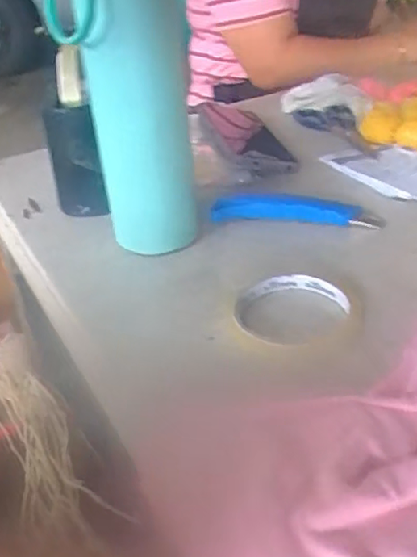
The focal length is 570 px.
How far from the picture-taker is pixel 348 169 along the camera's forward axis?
56.1cm

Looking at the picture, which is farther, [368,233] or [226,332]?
[368,233]

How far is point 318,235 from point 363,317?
11.3cm

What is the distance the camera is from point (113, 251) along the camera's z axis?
492 millimetres

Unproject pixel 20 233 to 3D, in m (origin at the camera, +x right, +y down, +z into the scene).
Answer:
(-0.176, -0.042, 0.534)

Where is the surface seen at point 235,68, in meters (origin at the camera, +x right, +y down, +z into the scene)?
(0.052, -0.413, 1.102)

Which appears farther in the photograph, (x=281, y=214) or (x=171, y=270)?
(x=281, y=214)

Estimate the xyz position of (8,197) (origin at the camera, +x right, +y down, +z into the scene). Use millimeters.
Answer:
(-211, -86, 602)

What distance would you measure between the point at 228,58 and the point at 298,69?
0.16 m

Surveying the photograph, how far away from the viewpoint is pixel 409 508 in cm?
26.0

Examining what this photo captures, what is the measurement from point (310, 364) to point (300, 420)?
0.149ft

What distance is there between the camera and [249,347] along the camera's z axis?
1.187 ft

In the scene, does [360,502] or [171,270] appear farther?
[171,270]

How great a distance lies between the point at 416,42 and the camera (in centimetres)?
90.3

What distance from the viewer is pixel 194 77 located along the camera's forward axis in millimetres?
1237

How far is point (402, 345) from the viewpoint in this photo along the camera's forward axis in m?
0.34

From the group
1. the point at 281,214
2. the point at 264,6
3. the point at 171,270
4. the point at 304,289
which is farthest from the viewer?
the point at 264,6

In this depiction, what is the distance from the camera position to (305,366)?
0.34m

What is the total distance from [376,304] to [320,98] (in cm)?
42.1

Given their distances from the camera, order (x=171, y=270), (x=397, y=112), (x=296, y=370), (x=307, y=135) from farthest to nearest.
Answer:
(x=307, y=135)
(x=397, y=112)
(x=171, y=270)
(x=296, y=370)

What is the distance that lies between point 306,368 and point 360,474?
0.08 metres

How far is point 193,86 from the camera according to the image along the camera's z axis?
1262mm

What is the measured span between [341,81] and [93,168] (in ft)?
1.26
